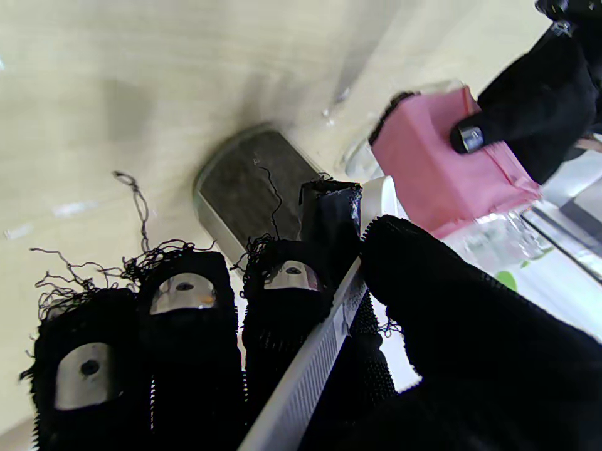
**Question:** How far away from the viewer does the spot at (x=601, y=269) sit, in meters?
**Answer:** 2.817 m.

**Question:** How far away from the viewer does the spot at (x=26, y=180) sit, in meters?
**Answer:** 0.183 m.

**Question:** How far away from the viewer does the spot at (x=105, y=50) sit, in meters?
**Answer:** 0.164 m.

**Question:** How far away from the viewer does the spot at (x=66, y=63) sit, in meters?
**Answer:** 0.156 m.

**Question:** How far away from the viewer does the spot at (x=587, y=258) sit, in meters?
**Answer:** 2.858 m.

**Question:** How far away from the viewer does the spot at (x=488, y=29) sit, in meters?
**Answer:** 0.496 m.

